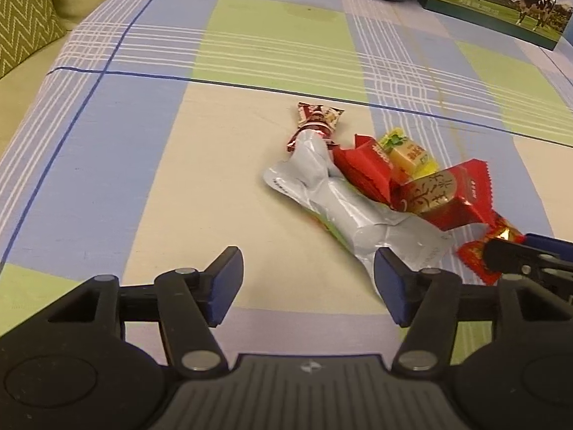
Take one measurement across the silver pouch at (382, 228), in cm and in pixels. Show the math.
Physical span ~ 11.7 cm
Edge pixels: (271, 167), (443, 261)
Span in the image = sqrt((443 - 271)**2 + (261 - 167)**2) = 196 px
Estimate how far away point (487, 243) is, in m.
0.20
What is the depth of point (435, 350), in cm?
6.2
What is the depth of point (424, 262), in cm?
19.5
